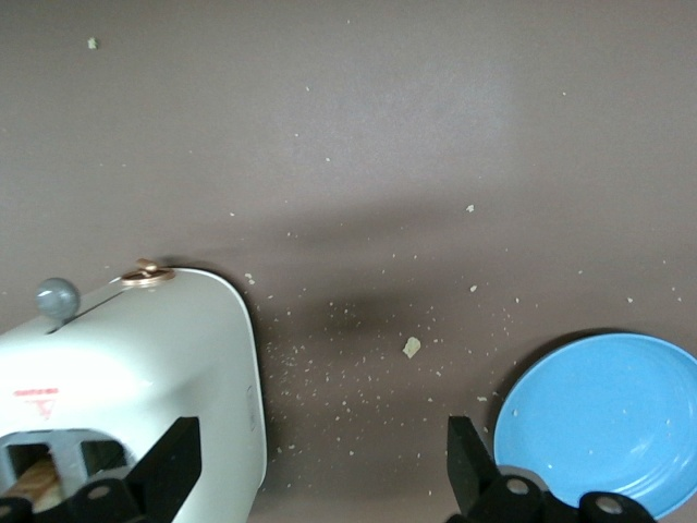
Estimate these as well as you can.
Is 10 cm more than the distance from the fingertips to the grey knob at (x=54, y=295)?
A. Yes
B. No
B.
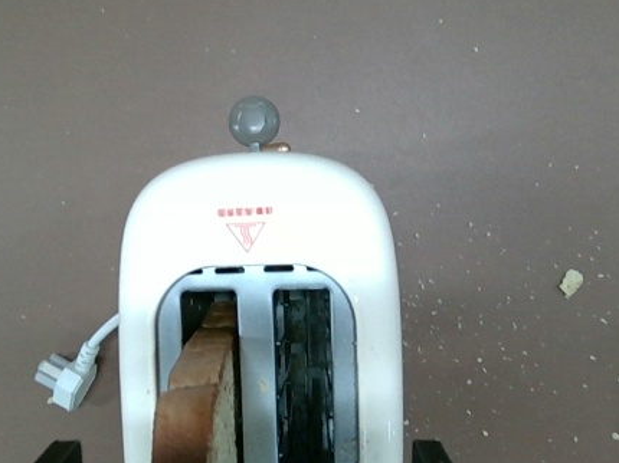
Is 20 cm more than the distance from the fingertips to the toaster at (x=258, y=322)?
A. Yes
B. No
A.
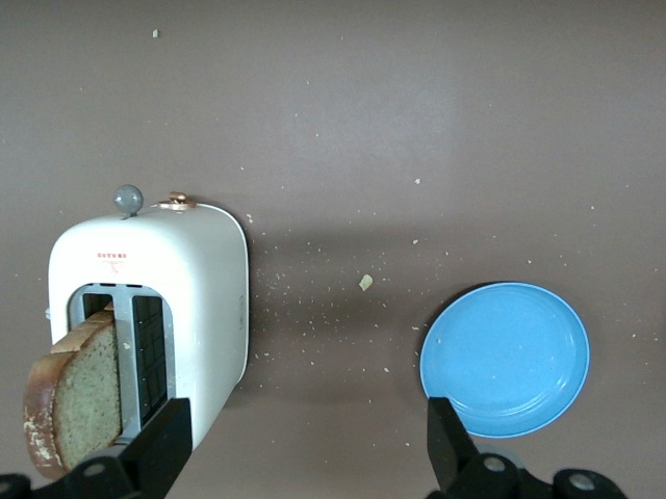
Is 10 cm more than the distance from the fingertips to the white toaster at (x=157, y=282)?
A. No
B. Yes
A.
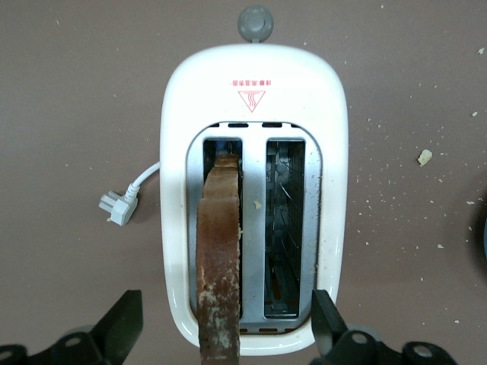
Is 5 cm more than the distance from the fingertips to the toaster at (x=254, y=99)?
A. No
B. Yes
A.
